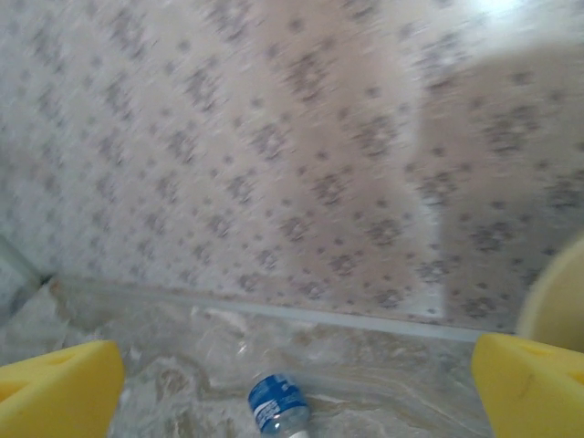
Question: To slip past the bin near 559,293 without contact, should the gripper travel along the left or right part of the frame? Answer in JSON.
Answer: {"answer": "left"}

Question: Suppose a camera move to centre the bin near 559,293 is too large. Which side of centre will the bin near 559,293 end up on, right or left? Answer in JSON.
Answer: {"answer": "left"}

